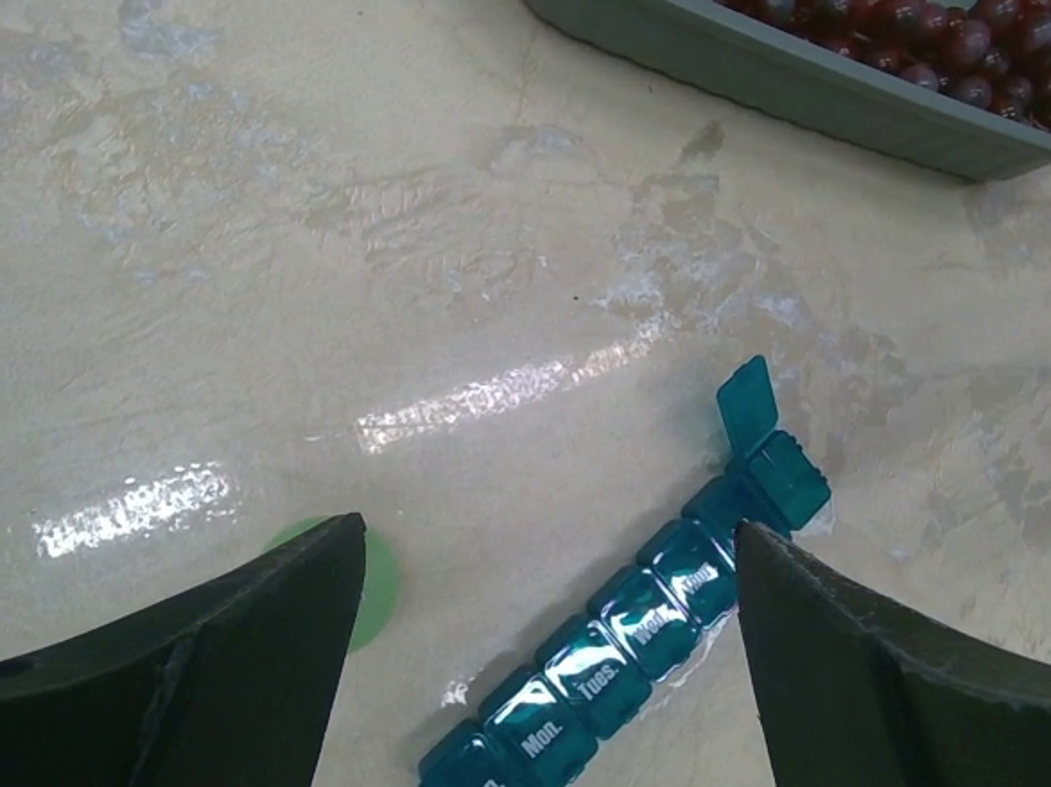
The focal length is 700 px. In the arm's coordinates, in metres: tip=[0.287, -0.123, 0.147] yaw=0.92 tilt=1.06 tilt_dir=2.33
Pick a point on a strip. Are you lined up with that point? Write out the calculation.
Strip: pixel (610, 674)
Going straight down, the gripper lands at: (466, 544)
Error right in the picture ≈ 0.052 m
Error up in the picture ≈ -0.048 m
Picture right, in the arm's axes = (cos(yaw), sin(yaw)) = (cos(0.92), sin(0.92)) = (0.606, 0.796)
Picture up, in the arm's axes = (-sin(yaw), cos(yaw)) = (-0.796, 0.606)
Move = error right × picture right + error up × picture up = 0.052 × (0.606, 0.796) + (-0.048) × (-0.796, 0.606) = (0.070, 0.012) m
Goal = tip + move = (0.287, -0.123) + (0.070, 0.012) = (0.357, -0.111) m
Distance to move = √(0.070² + 0.012²) = 0.071 m
Lined up (within 0.02 m)? 0.071 ≥ 0.02, so no
